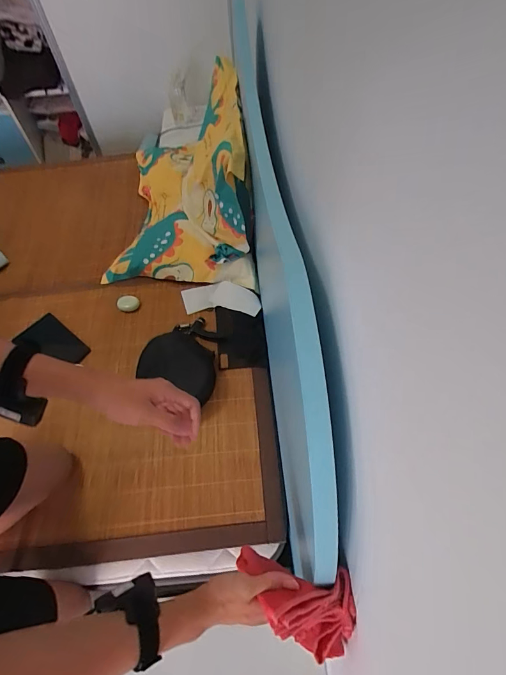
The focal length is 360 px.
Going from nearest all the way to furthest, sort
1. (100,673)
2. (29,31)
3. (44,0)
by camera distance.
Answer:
1. (100,673)
2. (44,0)
3. (29,31)

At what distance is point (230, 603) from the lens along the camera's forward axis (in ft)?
1.374

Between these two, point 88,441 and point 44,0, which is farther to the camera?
point 44,0

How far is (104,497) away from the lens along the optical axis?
0.783 meters

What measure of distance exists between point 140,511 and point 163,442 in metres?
0.147

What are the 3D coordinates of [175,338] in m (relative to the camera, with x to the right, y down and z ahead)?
(-0.210, 0.003, 0.975)

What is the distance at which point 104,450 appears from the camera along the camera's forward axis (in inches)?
32.73

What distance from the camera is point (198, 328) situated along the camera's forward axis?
1002mm

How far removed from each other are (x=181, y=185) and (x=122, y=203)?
27.8 cm

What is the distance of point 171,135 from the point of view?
1878 mm

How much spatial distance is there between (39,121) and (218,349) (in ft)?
7.389

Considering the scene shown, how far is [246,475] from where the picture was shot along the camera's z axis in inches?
31.30

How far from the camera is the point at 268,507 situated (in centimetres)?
77.0

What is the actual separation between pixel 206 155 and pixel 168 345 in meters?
0.619

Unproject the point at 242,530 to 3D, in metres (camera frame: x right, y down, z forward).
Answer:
(-0.022, 0.400, 0.747)

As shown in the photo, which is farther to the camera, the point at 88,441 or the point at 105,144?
the point at 105,144

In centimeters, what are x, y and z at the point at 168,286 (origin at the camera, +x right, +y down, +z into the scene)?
(-25.8, -15.6, 110.8)

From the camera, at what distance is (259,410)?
88.0 cm

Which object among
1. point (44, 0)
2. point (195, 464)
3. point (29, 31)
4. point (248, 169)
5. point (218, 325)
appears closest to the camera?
point (195, 464)

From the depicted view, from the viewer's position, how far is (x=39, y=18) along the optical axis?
72.16 inches

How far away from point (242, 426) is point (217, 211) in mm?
586

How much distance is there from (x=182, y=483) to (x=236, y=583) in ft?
1.271

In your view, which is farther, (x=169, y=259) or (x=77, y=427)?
(x=169, y=259)
